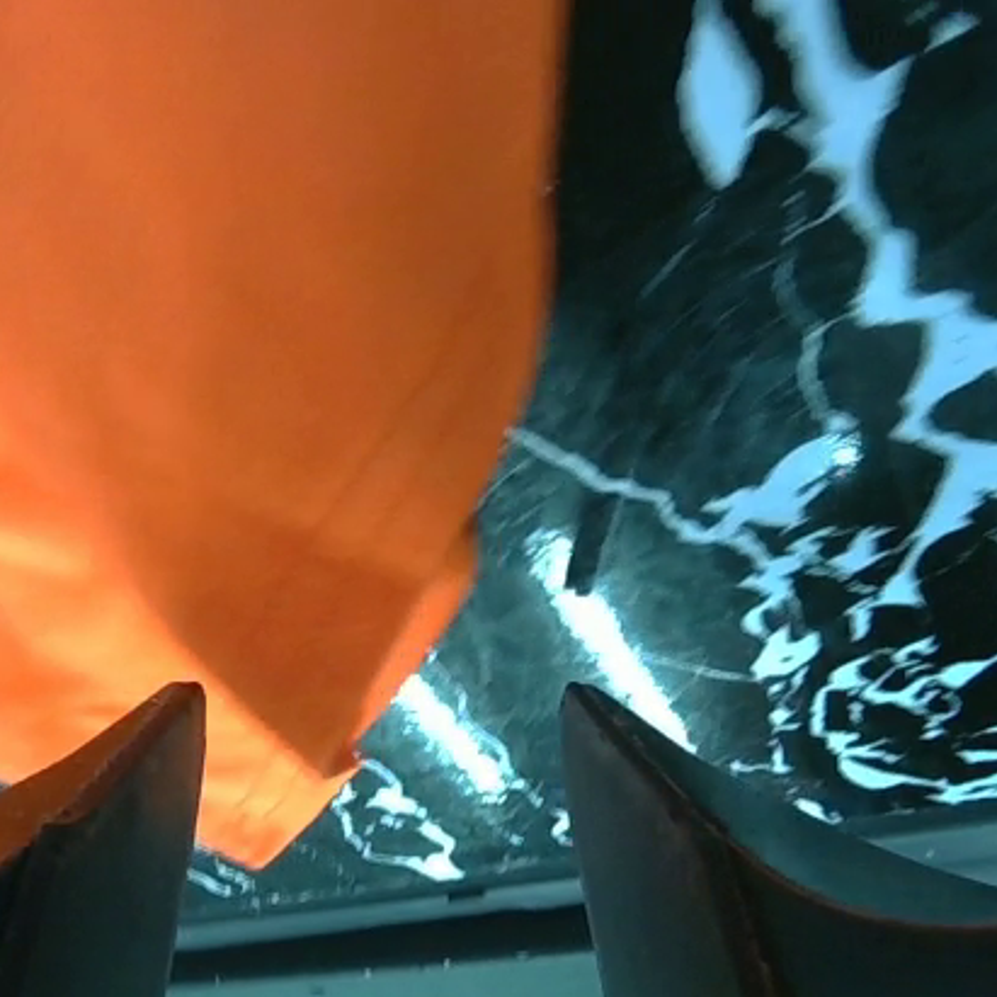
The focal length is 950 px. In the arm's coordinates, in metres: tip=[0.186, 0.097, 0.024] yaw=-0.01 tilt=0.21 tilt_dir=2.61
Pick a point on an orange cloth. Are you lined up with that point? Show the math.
Orange cloth: pixel (71, 343)
Where the gripper would land: (395, 642)
Offset right in the image ≈ -0.045 m
Offset up in the image ≈ 0.053 m
Image right, in the arm's axes = (cos(yaw), sin(yaw)) = (cos(-0.01), sin(-0.01)) = (1.000, -0.010)
Image up, in the arm's axes = (-sin(yaw), cos(yaw)) = (0.010, 1.000)
Move = offset right × image right + offset up × image up = -0.045 × (1.000, -0.010) + 0.053 × (0.010, 1.000) = (-0.044, 0.053) m
Target = tip + move = (0.186, 0.097) + (-0.044, 0.053) = (0.142, 0.150) m
Length of the move = √((-0.044)² + 0.053²) = 0.069 m
Lined up (within 0.02 m)? 0.069 ≥ 0.02, so no
